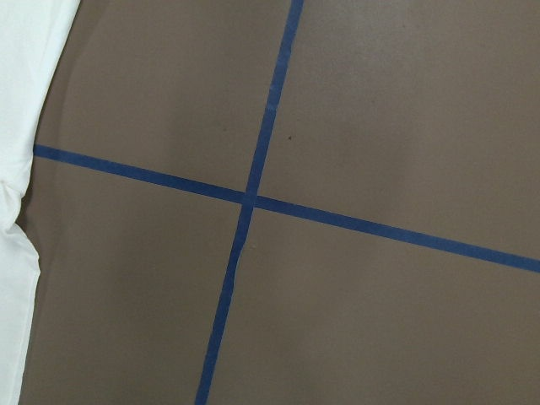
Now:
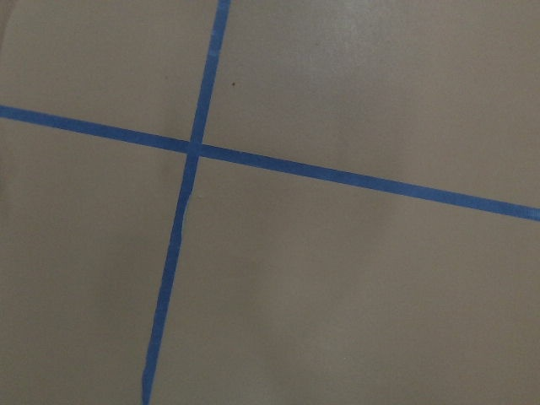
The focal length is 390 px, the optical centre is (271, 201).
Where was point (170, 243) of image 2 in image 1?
[223, 291]
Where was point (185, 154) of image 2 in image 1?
[240, 205]
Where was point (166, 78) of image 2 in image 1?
[225, 130]
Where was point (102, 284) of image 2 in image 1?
[155, 329]
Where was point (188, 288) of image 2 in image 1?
[238, 336]
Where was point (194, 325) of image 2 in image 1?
[243, 373]
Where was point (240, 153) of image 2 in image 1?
[294, 206]
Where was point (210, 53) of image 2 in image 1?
[268, 107]
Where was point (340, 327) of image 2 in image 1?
[388, 381]
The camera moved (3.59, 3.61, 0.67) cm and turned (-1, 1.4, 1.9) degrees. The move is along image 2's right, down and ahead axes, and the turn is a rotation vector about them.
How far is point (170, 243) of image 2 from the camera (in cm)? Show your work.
Same point in image 1: (223, 291)
Lens distortion: small
With the camera's turn undone = (223, 291) rotated by (1, -1.4, -1.9) degrees = (216, 286)
Shift in x = 216 − 170 = 46 px
Pixels from centre = 216 − 271 = -55 px
Depth = (focal length × move right − pixels from centre × move ahead) ÷ shift = (390 × 3.59 − (-55) × 0.67) ÷ 46 = (1400.1 − (-36.85)) ÷ 46 = 1436.95 ÷ 46 = 31.2 cm
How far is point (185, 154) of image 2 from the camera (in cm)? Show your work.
Same point in image 1: (240, 205)
Lens distortion: small
With the camera's turn undone = (240, 205) rotated by (1, -1.4, -1.9) degrees = (230, 199)
Shift in x = 230 − 185 = 45 px
Pixels from centre = 230 − 271 = -41 px
Depth = (focal length × move right − pixels from centre × move ahead) ÷ shift = (390 × 3.59 − (-41) × 0.67) ÷ 45 = (1400.1 − (-27.47)) ÷ 45 = 1427.57 ÷ 45 = 31.7 cm
